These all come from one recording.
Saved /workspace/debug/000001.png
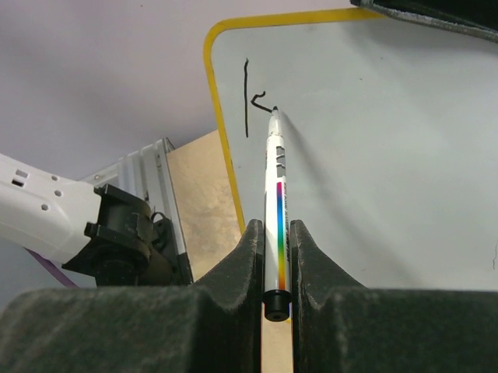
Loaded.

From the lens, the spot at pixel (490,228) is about 181 mm away.
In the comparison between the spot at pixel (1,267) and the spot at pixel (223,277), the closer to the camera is the spot at pixel (223,277).
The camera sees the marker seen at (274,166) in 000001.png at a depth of 172 mm.
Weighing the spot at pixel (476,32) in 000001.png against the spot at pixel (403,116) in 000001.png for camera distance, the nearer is the spot at pixel (476,32) in 000001.png.
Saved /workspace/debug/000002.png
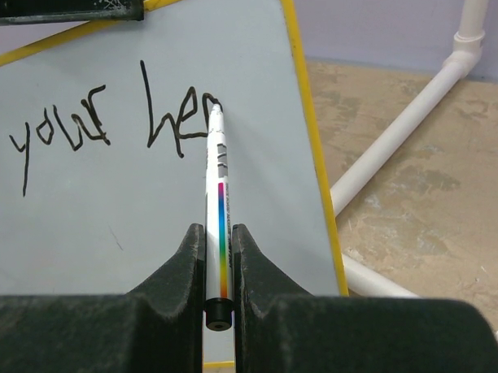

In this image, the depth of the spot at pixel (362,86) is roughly 547 mm.
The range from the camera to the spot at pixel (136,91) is 216 mm.
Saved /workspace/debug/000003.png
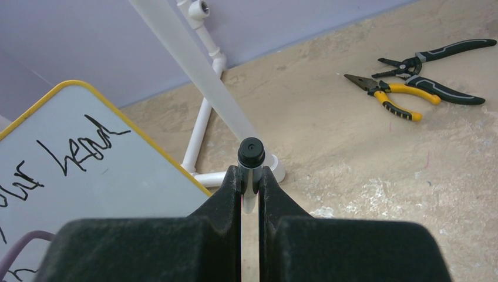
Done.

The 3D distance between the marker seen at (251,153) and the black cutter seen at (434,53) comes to 466 mm.
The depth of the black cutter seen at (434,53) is 420 mm.
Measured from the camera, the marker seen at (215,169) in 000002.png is 167 mm away.
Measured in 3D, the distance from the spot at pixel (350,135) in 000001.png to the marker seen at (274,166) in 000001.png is 66 mm.
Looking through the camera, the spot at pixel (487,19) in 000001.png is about 132 mm away.
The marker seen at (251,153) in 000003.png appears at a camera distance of 102 mm.
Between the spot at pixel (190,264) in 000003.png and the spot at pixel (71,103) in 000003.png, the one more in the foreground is the spot at pixel (190,264) in 000003.png.
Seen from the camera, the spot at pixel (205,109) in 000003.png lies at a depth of 583 mm.
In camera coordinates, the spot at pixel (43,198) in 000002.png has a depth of 251 mm.
